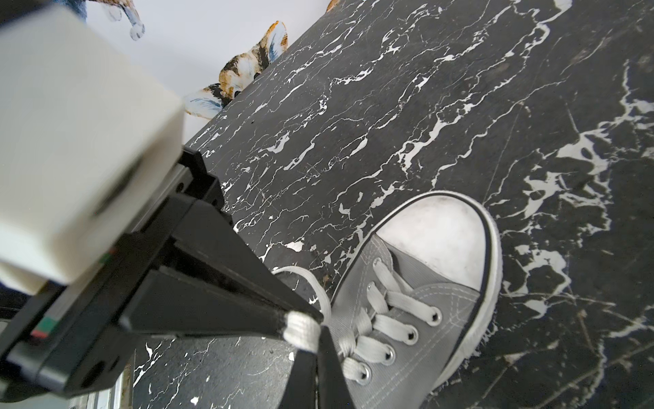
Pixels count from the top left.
- How far from the camera would you say the sneaker at (407, 276) is (cm)? Roughly is fine. Leave out the unit.
= 14
- Which object has the greater depth, the spot at pixel (305, 55) or the spot at pixel (524, 149)?
= spot at pixel (305, 55)
- How much distance lies between the spot at pixel (352, 176) and the sneaker at (407, 276), point to point (cm)? Roughly is fine. Leave out the unit.
= 13
